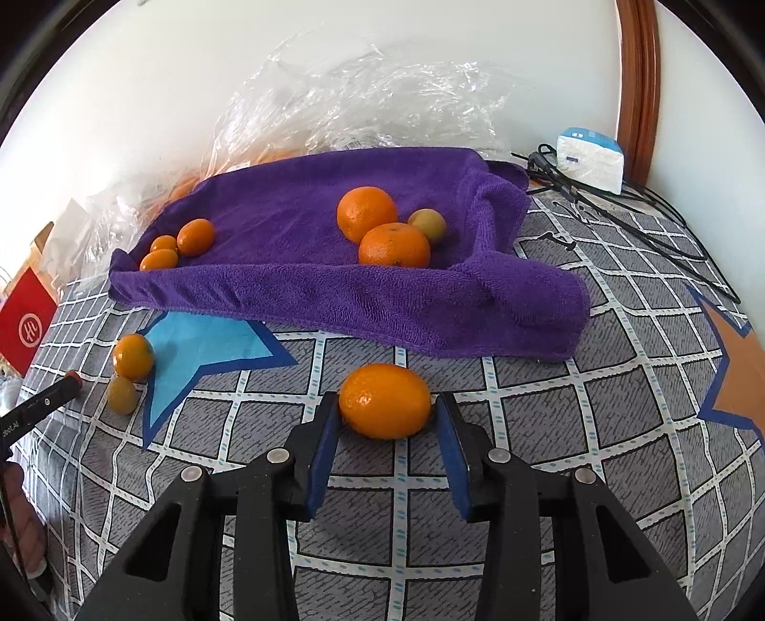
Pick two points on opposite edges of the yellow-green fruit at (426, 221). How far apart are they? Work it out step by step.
Actual size ≈ 2.4 cm
Endpoints: (416, 211), (443, 236)
Size in pixels = √((443 - 416)² + (236 - 211)²) = 37 px
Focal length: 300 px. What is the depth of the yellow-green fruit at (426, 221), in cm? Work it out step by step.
Depth = focal length × actual size / size in pixels = 300 × 2.4 / 37 = 19.5 cm
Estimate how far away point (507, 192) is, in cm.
17.1
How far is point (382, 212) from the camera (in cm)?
17.7
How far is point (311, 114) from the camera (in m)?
0.33
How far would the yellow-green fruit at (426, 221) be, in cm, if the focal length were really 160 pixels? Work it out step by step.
Depth = focal length × actual size / size in pixels = 160 × 2.4 / 37 = 10.4 cm
